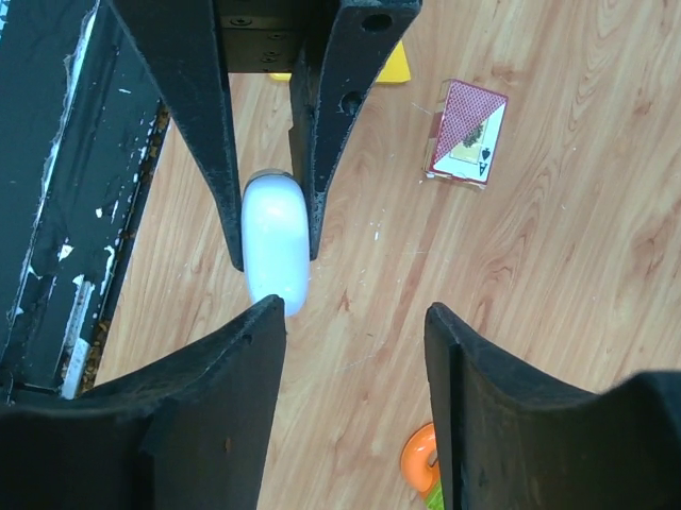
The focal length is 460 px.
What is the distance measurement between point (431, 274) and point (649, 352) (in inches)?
13.27

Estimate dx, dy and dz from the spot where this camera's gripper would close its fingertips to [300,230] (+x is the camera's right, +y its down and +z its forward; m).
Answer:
(-0.018, -0.026, 0.012)

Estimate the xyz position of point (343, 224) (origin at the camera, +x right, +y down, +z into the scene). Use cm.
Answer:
(0.4, -3.0, 45.0)

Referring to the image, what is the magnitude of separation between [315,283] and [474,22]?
0.299 m

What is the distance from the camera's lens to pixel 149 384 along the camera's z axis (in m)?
0.084

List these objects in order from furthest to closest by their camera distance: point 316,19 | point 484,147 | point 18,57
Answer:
point 484,147
point 18,57
point 316,19

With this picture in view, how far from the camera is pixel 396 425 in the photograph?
51.0cm

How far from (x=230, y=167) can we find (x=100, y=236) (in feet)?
1.016

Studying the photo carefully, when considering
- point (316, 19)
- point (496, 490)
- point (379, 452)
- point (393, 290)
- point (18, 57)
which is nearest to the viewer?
point (496, 490)

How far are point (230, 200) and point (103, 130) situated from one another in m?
0.292

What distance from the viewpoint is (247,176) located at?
1.383 ft

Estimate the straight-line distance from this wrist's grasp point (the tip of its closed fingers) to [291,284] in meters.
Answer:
0.025

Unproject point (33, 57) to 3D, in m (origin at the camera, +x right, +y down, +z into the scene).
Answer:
(-0.238, -0.154, 0.368)

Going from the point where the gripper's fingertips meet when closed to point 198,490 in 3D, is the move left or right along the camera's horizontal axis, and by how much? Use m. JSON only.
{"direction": "left", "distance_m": 0.031}

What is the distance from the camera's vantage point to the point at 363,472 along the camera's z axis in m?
0.514

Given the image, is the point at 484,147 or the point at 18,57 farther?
the point at 484,147

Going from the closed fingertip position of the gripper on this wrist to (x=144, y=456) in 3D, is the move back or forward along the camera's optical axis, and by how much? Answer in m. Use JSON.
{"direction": "back", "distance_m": 0.082}

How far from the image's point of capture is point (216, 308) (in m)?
0.442

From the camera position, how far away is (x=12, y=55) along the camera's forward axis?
1.198 ft

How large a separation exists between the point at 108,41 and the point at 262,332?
1.160 feet

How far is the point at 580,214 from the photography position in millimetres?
502

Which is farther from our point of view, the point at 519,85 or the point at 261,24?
the point at 519,85

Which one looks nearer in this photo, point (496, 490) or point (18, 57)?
point (496, 490)

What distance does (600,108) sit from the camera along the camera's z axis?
480 millimetres

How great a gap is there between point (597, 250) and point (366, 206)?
0.288 meters

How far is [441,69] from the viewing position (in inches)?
17.20

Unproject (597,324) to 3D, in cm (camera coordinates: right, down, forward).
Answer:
(31.7, 8.6, 54.0)
